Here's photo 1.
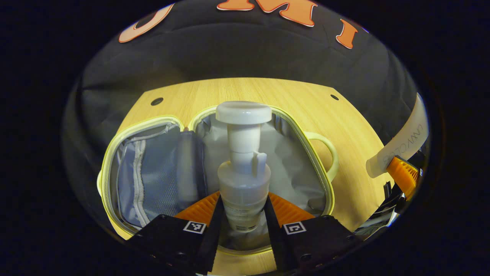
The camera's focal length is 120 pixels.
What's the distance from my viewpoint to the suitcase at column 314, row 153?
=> 21.3 cm
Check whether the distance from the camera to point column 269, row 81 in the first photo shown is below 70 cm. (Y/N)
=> Y
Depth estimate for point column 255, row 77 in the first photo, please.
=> 51.0 cm
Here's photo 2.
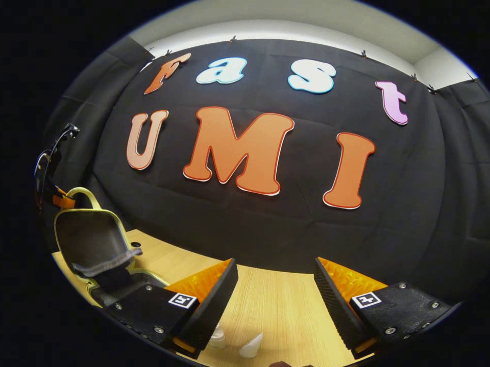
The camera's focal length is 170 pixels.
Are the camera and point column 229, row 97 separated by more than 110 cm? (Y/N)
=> N
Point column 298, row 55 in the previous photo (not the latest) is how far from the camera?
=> 37.8 cm
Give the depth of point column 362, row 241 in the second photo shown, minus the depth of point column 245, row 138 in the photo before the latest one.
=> 40.3 cm
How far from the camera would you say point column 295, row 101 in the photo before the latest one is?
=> 43.6 cm
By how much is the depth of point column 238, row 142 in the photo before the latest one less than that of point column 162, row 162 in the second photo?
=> 51.3 cm
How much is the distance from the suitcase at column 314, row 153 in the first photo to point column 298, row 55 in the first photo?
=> 49.3 cm
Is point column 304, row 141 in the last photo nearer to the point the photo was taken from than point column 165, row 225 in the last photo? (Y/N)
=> Y
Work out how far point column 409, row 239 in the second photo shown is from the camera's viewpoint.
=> 41.4 cm
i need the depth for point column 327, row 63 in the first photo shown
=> 39.3 cm
